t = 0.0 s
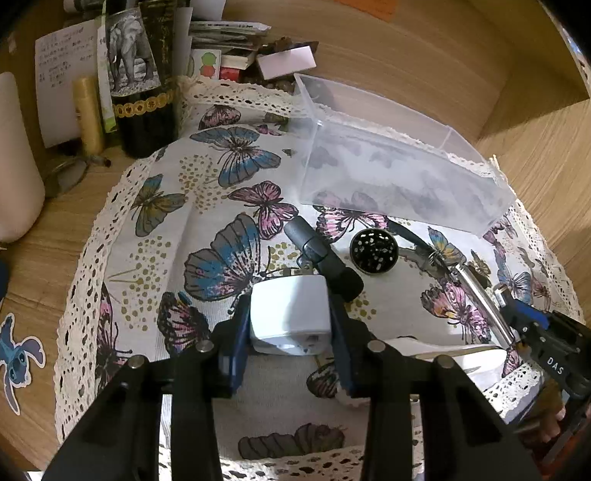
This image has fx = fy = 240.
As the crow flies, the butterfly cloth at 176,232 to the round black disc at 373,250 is 13 centimetres.
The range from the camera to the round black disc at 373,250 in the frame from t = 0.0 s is 16 centimetres.
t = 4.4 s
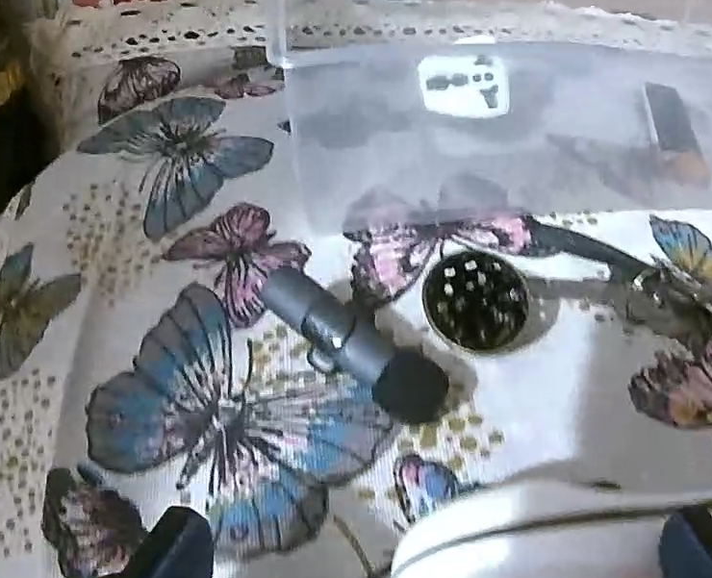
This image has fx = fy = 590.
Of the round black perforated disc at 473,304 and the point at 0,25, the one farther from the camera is the point at 0,25.
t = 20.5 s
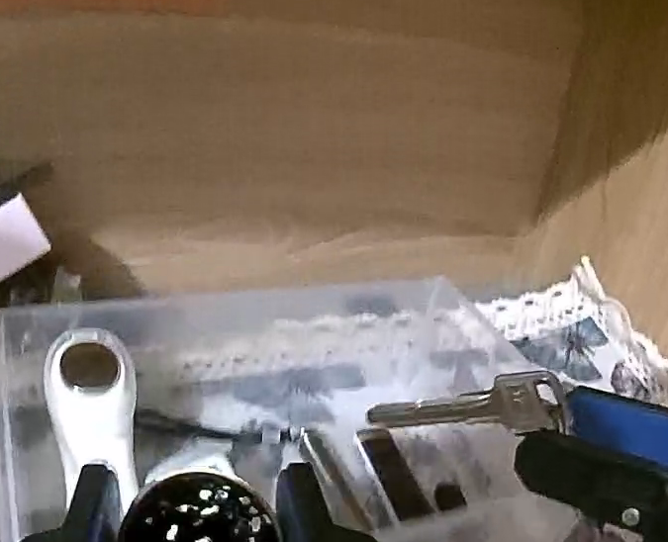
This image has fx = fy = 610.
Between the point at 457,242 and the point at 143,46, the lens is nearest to the point at 143,46.
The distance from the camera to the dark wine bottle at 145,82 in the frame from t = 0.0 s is 14 centimetres.
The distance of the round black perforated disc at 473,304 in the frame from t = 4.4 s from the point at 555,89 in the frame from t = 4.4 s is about 8 centimetres.
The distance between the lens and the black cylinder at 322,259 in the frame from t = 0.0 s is 14 centimetres.
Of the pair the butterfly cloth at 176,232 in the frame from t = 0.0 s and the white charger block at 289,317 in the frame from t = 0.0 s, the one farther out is the butterfly cloth.
